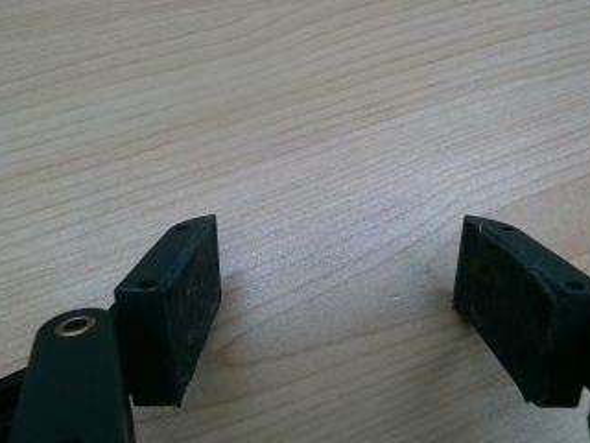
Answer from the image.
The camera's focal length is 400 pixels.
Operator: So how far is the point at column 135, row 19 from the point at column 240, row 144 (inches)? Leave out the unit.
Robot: 3.4
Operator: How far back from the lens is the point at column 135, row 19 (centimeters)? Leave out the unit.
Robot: 17.0
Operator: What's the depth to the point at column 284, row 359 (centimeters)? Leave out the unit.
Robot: 10.2
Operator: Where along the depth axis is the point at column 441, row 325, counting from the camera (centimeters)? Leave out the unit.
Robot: 10.5
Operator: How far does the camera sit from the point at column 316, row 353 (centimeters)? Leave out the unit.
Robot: 10.2
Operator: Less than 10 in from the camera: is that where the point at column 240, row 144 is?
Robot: yes
